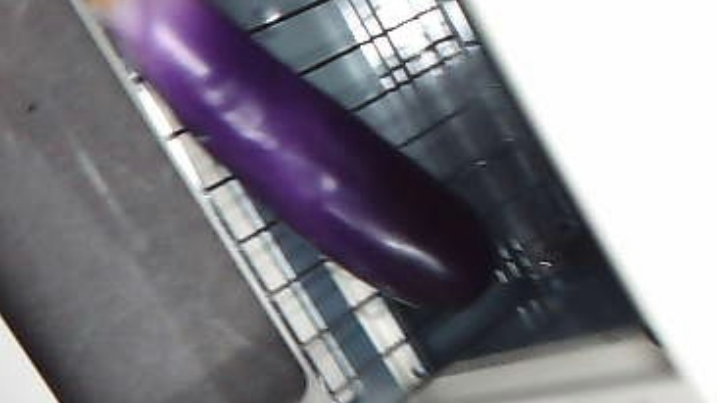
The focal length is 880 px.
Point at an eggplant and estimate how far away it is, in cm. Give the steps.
Pixel: (281, 143)
Edge pixels: (217, 159), (291, 70)
Size in pixels = √((291 - 217)² + (159 - 70)²) = 116 px
Actual size ≈ 4.1 cm
Distance = focal length × actual size / size in pixels = 880 × 4.1 / 116 = 31.1 cm
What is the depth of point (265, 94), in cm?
30.0
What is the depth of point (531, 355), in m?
0.330
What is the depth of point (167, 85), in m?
0.295
